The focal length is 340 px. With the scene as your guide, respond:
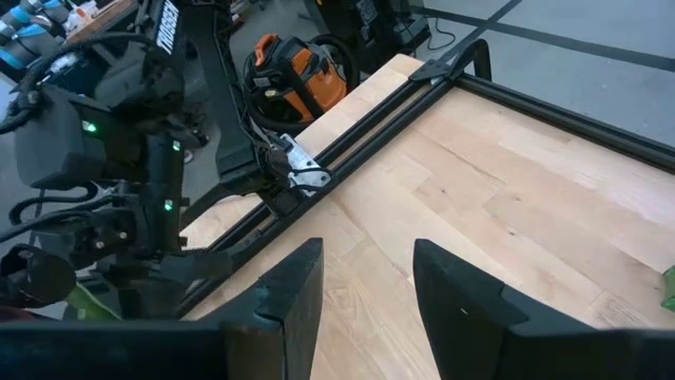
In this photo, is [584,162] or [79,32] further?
[79,32]

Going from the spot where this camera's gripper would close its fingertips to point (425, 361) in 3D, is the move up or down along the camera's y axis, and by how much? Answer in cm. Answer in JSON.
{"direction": "down", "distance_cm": 17.1}

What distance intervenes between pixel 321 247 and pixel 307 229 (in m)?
0.47

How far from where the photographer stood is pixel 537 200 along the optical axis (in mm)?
429

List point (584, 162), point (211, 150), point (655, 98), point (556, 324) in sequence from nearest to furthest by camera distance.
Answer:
1. point (556, 324)
2. point (584, 162)
3. point (655, 98)
4. point (211, 150)

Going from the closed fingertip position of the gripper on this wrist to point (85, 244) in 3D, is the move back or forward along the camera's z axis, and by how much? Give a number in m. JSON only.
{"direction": "forward", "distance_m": 0.159}

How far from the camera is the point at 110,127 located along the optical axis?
277 mm

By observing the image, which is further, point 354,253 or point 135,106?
point 354,253

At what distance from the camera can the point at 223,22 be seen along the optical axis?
0.51 metres

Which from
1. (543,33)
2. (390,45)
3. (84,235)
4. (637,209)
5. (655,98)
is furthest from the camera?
(390,45)

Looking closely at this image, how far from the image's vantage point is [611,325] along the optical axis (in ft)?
1.08

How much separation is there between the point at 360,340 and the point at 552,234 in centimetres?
26.3

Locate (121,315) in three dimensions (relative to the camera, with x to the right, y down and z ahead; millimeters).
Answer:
(-204, 116, 315)

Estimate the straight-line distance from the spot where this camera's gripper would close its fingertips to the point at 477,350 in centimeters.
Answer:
4.7

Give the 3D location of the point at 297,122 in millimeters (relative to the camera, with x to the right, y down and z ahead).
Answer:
(-220, -359, 1791)

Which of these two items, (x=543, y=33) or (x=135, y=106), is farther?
(x=543, y=33)

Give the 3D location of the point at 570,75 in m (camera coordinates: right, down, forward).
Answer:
(1.071, -0.538, 1.567)

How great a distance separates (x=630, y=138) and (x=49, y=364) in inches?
21.37

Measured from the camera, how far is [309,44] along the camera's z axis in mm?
1799

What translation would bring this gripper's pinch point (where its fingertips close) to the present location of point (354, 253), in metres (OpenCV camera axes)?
(0.011, 0.072, 0.386)

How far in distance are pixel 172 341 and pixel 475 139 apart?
548 millimetres

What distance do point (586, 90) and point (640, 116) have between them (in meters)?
0.24

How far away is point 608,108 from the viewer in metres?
1.39

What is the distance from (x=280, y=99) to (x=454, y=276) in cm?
176.1

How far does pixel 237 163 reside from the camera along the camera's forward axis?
46.7 cm

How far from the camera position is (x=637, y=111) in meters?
1.33

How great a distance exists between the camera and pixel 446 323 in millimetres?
80
